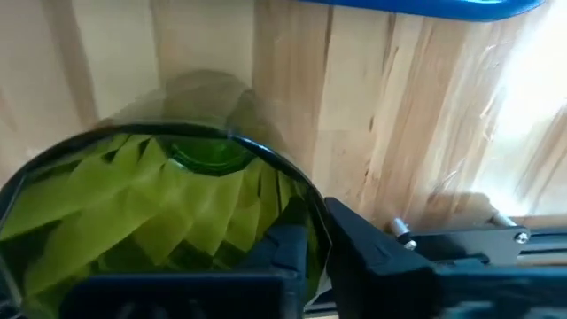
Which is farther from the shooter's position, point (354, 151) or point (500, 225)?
point (500, 225)

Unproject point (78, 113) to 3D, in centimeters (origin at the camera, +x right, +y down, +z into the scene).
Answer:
(-12.2, -2.7, 16.5)

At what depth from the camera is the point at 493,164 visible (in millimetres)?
230

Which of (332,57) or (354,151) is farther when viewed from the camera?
(354,151)

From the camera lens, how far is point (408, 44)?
175mm

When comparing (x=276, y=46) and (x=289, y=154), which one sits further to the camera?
(x=289, y=154)

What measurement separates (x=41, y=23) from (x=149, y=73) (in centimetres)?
5.3

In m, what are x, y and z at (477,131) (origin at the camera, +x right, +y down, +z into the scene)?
(0.140, -0.021, 0.213)

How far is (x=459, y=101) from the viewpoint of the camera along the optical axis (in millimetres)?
198

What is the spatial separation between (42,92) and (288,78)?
137 millimetres

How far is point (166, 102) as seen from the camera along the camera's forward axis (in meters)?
0.17

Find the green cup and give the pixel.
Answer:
(169, 204)

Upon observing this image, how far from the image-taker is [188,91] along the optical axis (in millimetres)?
169

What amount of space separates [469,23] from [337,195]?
0.14 metres

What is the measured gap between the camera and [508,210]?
259mm

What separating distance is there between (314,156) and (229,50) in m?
0.09

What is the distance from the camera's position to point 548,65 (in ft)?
0.64

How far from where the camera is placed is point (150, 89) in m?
0.17
